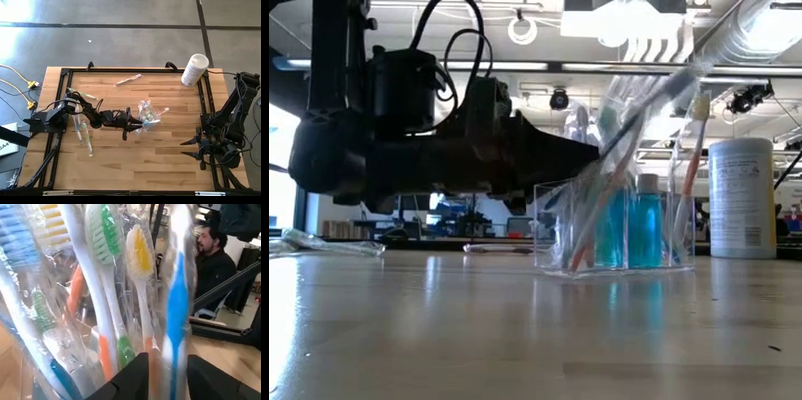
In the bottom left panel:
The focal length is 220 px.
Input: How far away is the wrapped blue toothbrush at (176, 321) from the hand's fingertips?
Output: 3 cm
